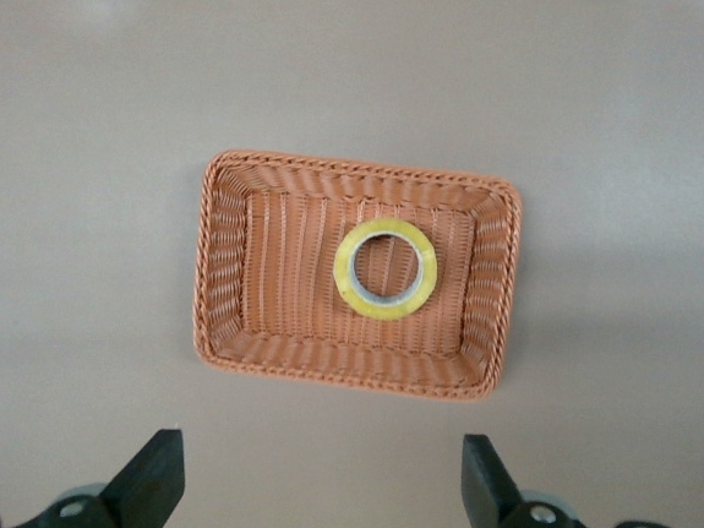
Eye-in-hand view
Where in the image do you see the basket, and how far from the camera (in centimetres)? It may not be in the frame, in which case answer "none".
=> <220, 276>, 54.8 centimetres
Tell me the distance from the viewpoint to pixel <50, 444>.
=> Roughly 61.2 centimetres from the viewpoint.
How far into the scene is pixel <411, 189>, counting from the camera?
=> Estimated at 52.7 centimetres.
